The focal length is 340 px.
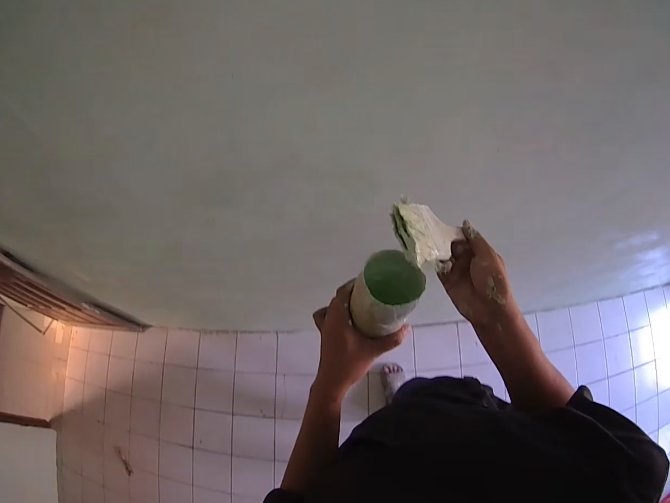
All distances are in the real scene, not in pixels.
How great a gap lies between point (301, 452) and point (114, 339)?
1851mm

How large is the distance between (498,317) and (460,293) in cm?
5.9

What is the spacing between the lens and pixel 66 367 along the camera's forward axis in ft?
5.231

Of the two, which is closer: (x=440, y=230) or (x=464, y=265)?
(x=440, y=230)

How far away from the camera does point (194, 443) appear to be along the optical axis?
1380 millimetres

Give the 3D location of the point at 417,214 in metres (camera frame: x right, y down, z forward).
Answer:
(0.088, -0.039, 0.350)

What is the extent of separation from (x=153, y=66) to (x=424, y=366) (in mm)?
1505

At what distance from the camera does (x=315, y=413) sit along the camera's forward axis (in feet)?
1.380

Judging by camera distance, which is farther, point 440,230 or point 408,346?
point 408,346

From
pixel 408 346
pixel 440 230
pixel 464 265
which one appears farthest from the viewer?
pixel 408 346

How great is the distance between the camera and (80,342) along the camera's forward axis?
5.538 feet

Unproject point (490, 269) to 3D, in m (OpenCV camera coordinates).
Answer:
(0.181, 0.022, 0.363)

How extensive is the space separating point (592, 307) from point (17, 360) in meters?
3.827

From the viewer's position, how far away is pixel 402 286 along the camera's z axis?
49.2 centimetres

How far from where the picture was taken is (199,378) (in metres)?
1.523

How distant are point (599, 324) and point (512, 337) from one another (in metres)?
1.543

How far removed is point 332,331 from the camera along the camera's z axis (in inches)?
17.69

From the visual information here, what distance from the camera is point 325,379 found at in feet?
1.401

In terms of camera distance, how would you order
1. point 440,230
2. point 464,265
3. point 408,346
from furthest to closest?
point 408,346, point 464,265, point 440,230

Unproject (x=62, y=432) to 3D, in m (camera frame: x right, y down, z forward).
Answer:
(-1.729, 1.212, 1.386)

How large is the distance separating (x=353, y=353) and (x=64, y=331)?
2.363m

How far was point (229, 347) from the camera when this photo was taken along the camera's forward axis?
158.8 centimetres

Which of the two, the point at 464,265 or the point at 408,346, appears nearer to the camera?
the point at 464,265
